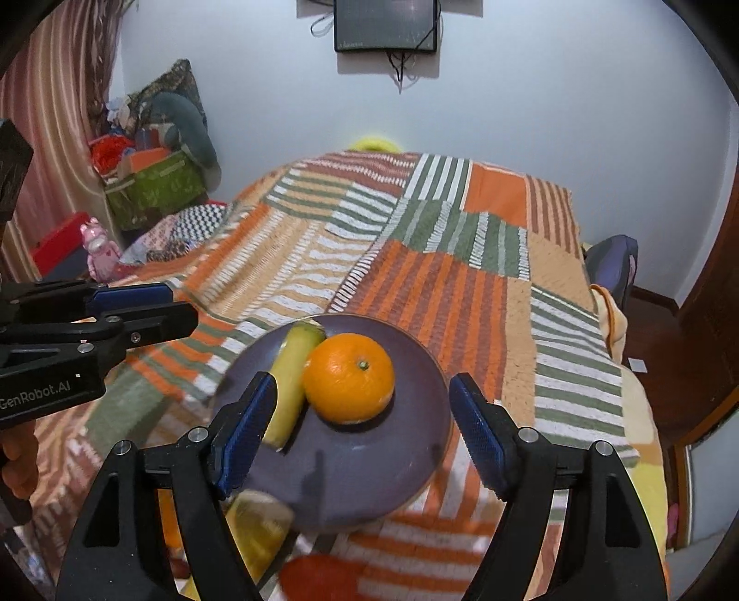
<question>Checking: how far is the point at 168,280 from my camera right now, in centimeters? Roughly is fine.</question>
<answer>Around 35 centimeters.</answer>
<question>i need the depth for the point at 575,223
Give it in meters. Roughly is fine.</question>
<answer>The camera is 0.42 meters from the point at 575,223.</answer>
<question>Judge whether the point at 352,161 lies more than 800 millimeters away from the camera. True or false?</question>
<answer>False.</answer>
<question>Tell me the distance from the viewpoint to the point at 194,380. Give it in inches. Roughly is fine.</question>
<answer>Roughly 9 inches.</answer>
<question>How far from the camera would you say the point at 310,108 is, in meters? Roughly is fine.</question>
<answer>Approximately 1.02 meters.</answer>
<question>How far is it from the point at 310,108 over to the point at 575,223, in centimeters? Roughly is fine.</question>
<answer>Around 112 centimeters.</answer>
